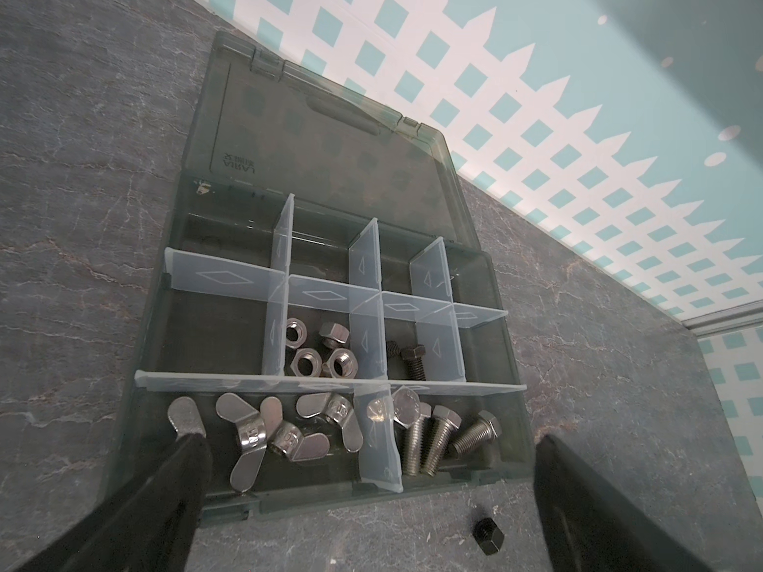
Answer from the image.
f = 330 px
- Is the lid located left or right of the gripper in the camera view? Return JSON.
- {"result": "left"}
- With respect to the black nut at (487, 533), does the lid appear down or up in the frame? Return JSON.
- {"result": "up"}
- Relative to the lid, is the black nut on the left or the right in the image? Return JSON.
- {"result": "right"}
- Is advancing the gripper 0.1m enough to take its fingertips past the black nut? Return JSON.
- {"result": true}
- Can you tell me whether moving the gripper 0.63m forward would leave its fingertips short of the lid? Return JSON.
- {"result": false}
